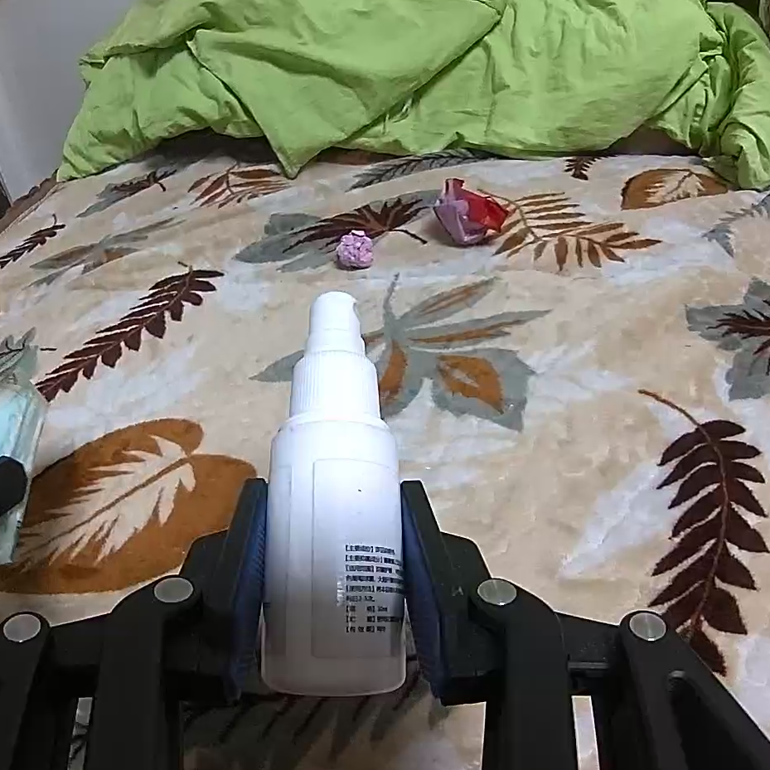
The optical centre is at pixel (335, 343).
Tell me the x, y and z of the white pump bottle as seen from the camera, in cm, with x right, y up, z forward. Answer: (0.1, -2.8, 9.7)
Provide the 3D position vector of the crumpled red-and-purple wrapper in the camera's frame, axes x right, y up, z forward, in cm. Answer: (10.3, 10.8, 35.4)
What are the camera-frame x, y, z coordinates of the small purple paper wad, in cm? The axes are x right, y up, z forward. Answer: (2.1, 8.0, 36.8)
